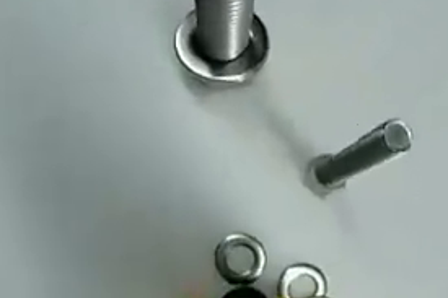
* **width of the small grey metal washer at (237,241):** 2 cm
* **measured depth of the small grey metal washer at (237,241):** 13 cm
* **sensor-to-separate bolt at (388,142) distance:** 8 cm
